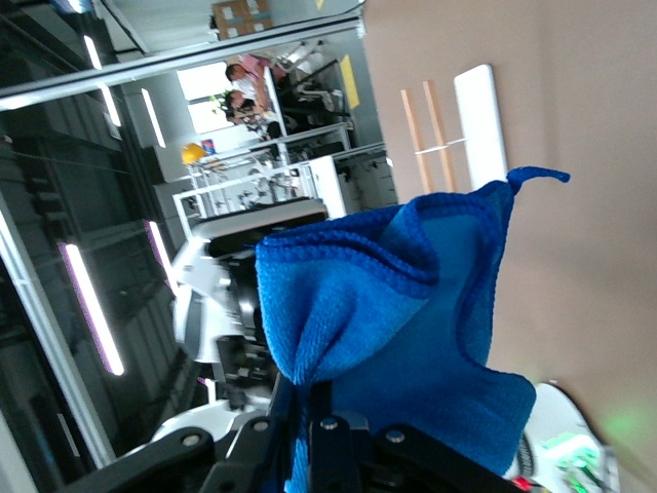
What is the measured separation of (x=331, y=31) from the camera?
1202 millimetres

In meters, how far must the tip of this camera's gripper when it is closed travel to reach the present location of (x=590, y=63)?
0.573

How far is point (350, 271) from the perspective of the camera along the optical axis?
13.8cm

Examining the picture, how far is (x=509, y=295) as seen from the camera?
849 mm

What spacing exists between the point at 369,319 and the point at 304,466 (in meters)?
0.053

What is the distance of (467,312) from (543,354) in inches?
29.50

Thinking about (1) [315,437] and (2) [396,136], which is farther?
(2) [396,136]

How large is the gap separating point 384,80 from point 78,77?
0.845 meters

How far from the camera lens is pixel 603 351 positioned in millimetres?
628

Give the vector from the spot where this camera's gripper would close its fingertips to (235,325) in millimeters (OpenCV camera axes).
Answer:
(-46, -14, 71)

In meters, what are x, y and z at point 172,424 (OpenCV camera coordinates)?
(-0.120, 0.134, 0.299)

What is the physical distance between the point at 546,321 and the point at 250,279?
2.318ft

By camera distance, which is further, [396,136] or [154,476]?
[396,136]

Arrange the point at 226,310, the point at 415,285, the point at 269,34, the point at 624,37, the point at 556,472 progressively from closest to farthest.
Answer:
the point at 415,285
the point at 226,310
the point at 624,37
the point at 556,472
the point at 269,34

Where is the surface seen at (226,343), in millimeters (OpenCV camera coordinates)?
(-64, 58, 242)

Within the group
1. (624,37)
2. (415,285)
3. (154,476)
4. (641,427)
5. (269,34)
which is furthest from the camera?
(269,34)

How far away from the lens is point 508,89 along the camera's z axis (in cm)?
67.3

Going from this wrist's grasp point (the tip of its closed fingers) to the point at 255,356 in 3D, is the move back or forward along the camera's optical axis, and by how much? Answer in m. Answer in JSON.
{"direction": "forward", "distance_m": 0.072}

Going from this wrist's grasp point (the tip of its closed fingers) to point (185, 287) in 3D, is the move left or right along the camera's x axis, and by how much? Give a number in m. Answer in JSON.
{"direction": "left", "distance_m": 0.081}

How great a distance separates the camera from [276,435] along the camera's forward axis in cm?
11.3

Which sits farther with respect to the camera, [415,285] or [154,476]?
[415,285]

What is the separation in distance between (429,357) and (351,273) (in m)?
0.053

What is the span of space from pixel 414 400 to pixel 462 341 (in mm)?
31

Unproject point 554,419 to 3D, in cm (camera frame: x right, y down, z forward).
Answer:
(41.5, 31.8, 72.9)

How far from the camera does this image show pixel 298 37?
119.6 cm

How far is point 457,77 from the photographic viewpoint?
0.787 metres

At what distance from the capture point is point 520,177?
0.185 m
